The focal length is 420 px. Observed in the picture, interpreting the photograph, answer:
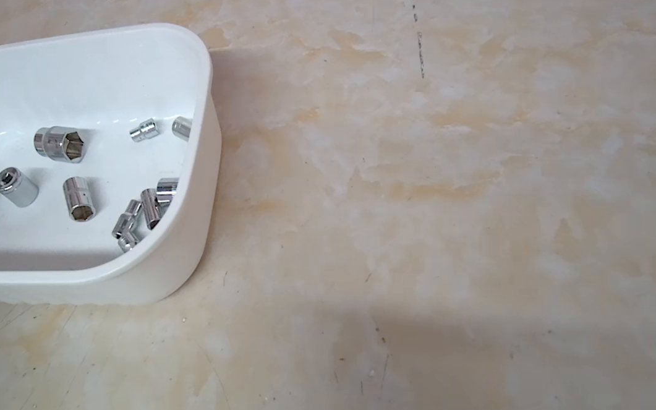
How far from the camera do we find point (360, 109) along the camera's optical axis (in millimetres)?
300

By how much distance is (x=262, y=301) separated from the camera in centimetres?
23.2

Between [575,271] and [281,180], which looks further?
[281,180]

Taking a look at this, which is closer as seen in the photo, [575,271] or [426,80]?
[575,271]

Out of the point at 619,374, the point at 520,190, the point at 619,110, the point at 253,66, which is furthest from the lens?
the point at 253,66

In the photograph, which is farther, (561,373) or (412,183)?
(412,183)

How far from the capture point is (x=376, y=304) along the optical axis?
0.23 meters

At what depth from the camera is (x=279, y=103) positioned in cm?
30.8

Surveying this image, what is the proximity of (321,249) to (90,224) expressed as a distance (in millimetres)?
160

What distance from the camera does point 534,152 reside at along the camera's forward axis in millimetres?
275

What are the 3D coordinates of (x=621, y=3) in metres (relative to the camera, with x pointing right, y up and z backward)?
(0.189, 0.123, -0.334)

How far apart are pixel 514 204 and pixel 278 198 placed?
0.13 m

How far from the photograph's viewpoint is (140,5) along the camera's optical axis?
391 millimetres

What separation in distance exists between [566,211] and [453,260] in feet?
0.21

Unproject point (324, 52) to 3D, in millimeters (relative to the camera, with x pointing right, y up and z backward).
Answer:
(-6, 107, -332)

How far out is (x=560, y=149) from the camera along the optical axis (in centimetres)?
27.5

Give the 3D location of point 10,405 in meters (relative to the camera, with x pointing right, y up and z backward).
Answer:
(-0.184, -0.109, -0.203)

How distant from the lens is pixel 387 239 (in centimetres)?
24.9

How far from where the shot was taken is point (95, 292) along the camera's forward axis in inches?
7.78

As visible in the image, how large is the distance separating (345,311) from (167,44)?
0.19 m

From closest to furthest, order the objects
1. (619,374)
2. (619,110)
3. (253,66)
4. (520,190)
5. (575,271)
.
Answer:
(619,374)
(575,271)
(520,190)
(619,110)
(253,66)

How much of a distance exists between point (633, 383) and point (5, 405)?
32.2cm

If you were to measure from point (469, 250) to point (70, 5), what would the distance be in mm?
434
